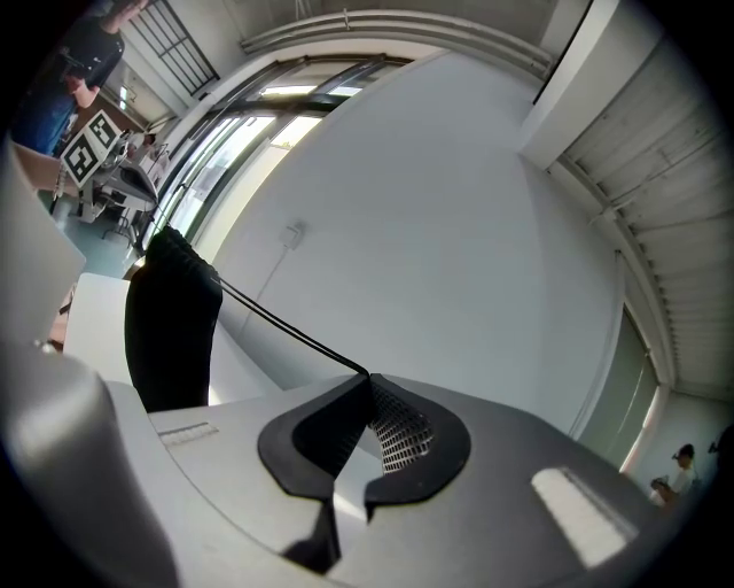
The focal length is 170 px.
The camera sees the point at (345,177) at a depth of 758mm.
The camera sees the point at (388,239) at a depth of 696mm.
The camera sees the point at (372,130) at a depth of 794mm.
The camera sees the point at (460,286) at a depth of 645mm.
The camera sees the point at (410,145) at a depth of 758mm.
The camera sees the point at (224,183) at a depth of 1238mm.
